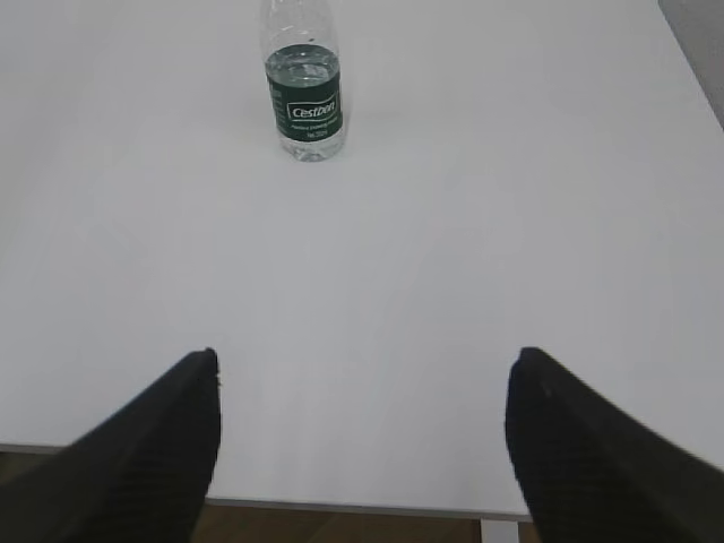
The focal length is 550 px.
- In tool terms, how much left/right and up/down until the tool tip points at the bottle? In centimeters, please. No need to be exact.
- left by 4 cm, up by 4 cm
